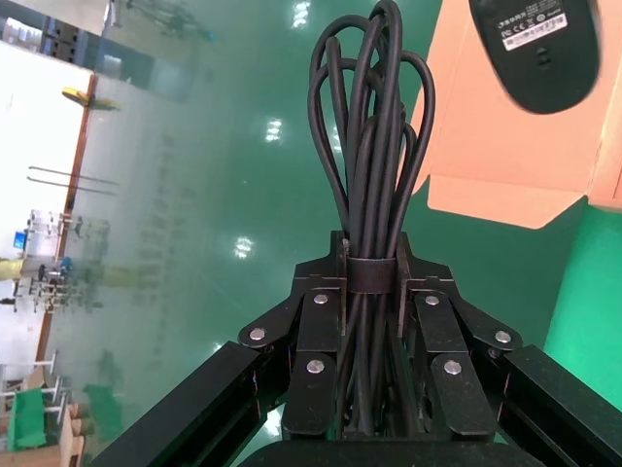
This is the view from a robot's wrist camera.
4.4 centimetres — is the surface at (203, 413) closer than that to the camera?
no
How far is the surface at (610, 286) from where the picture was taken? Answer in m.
0.370
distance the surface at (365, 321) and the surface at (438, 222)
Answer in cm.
41.7
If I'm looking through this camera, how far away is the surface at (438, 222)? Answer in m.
0.533
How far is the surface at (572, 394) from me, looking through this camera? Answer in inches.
3.4
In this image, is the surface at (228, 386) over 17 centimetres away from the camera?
no
